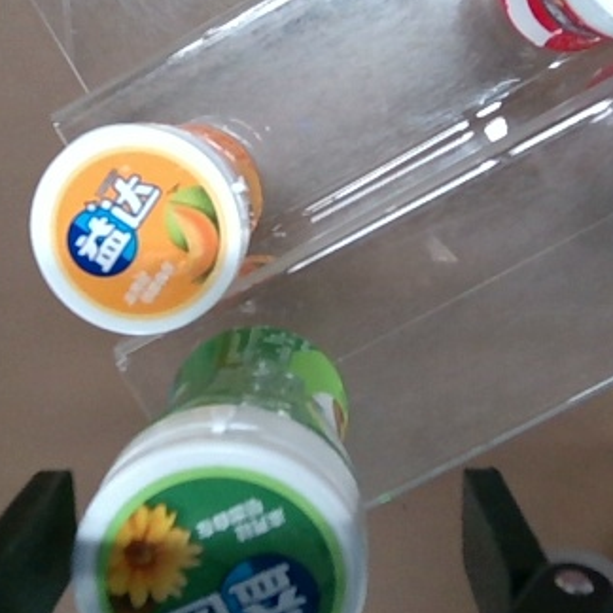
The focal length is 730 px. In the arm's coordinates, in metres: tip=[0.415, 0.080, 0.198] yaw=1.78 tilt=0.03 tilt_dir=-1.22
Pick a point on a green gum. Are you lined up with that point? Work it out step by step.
Green gum: at (222, 553)
Spot straight below the gripper: (274, 482)
Offset right in the image ≈ -0.006 m
Offset up in the image ≈ -0.002 m
Image right, in the arm's axes = (cos(yaw), sin(yaw)) = (cos(1.78), sin(1.78)) = (-0.208, 0.978)
Image up, in the arm's axes = (-sin(yaw), cos(yaw)) = (-0.978, -0.208)
Move = offset right × image right + offset up × image up = -0.006 × (-0.208, 0.978) + (-0.002) × (-0.978, -0.208) = (0.003, -0.005) m
Target = tip + move = (0.415, 0.080) + (0.003, -0.005) = (0.418, 0.075) m
Distance to move = √(0.003² + (-0.005)²) = 0.006 m
Lined up (within 0.02 m)? 0.006 < 0.02, so yes
